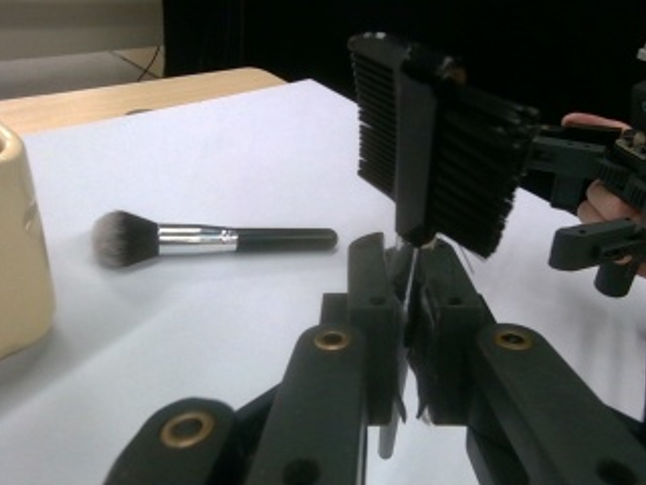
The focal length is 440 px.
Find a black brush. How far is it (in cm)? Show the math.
Position in the image: (134, 239)
Opposite edges: (93, 239), (336, 239)
Apparent span = 336 - 93 = 243 px
Real span: about 16.1 cm
Distance from the camera = focal length * real span / apparent span = 440 * 16.1 / 243 = 29.2 cm
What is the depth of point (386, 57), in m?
0.083
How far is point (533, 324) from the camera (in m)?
0.346
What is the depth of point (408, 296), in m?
0.091
